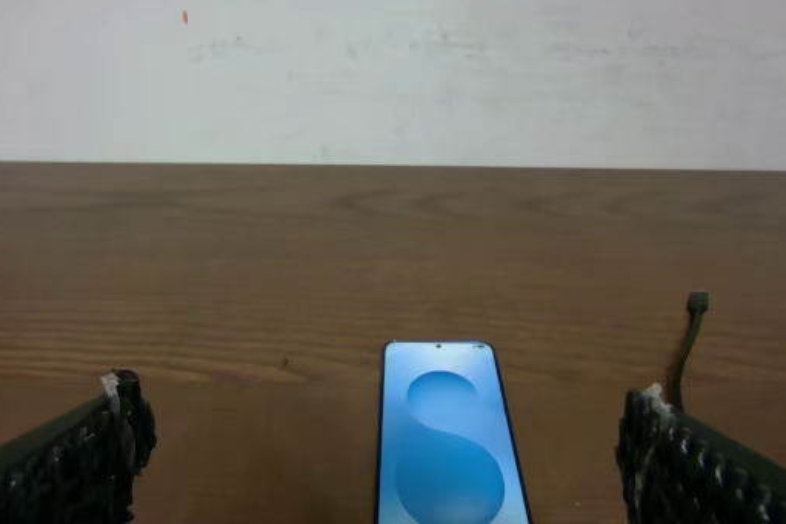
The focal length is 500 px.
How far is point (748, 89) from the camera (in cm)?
57.4
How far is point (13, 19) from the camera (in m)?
0.529
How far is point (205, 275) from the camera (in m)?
0.416
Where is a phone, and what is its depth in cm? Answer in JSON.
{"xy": [451, 483], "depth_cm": 25.2}
